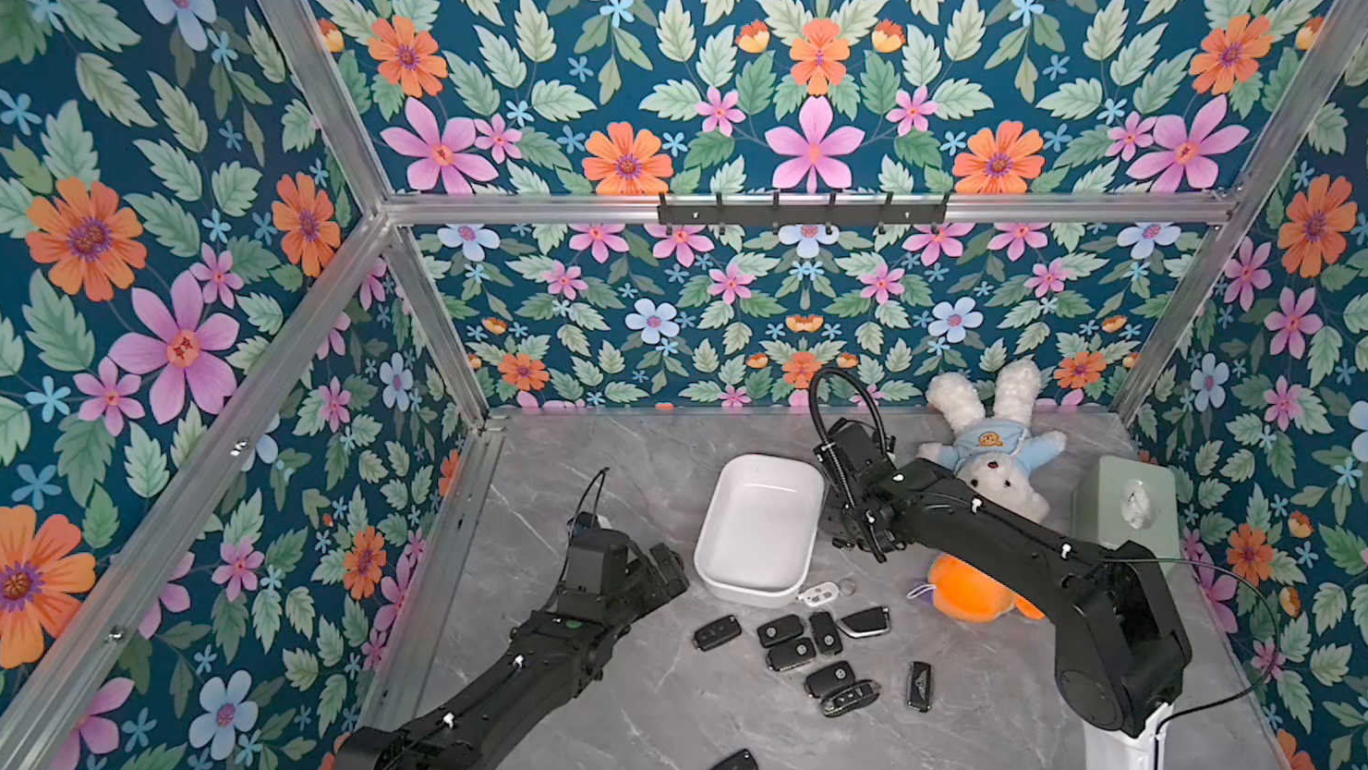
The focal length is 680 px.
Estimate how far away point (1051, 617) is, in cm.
52.2
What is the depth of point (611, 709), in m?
0.894
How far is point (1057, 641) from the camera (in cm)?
54.1
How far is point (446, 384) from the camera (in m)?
1.179
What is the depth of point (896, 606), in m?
0.980
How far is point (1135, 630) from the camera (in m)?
0.549
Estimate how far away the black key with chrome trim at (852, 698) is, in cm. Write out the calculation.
True size ≈ 8.8 cm
Edges: (822, 711), (883, 685)
Size in pixels = √((883 - 822)² + (711 - 685)²) = 66 px
Depth = focal length × true size / size in pixels = 680 × 8.8 / 66 = 90.7 cm
